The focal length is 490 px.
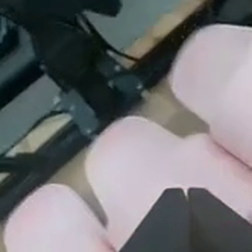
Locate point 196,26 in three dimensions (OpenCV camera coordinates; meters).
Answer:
(0.122, -0.172, 0.842)

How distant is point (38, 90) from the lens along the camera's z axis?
3.473 ft

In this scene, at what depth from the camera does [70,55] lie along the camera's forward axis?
730 mm

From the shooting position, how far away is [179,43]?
82.6 centimetres

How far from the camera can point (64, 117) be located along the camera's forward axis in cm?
90.0

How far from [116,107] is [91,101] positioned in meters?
0.040

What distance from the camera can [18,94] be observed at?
1075mm

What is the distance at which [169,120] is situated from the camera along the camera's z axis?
2.333 feet

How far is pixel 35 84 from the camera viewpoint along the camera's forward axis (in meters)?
1.085

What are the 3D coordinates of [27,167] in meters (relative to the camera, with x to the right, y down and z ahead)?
(-0.155, 0.066, 0.790)

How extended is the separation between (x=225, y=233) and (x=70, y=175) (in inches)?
27.60

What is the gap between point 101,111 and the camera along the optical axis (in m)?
0.791

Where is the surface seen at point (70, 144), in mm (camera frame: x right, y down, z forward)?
(-88, 30, 797)

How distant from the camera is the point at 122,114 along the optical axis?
31.38 inches
